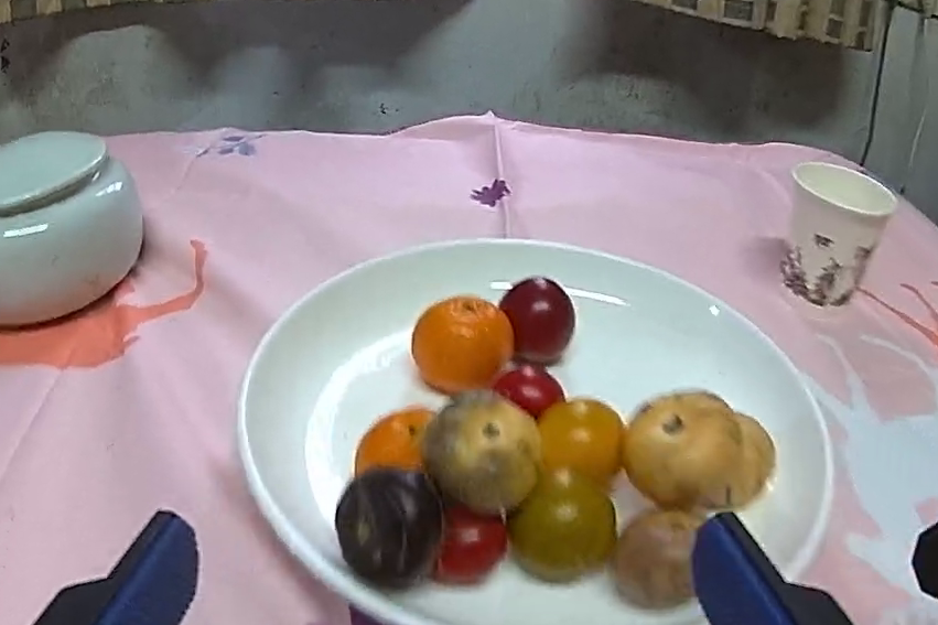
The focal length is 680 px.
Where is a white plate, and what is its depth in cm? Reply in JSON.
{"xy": [334, 364], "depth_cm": 31.9}
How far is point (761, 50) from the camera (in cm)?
94.8
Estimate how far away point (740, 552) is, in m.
0.10
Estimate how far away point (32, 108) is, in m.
0.93
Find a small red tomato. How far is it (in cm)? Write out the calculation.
Pixel: (542, 314)
Edges: (528, 279), (554, 362)
Span in pixels = √((554 - 528)² + (362 - 279)²) = 87 px
Physical span ≈ 4.2 cm
Depth = focal length · physical span / span in pixels = 680 · 4.2 / 87 = 32.8 cm
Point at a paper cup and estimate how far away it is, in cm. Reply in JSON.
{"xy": [842, 209], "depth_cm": 34.1}
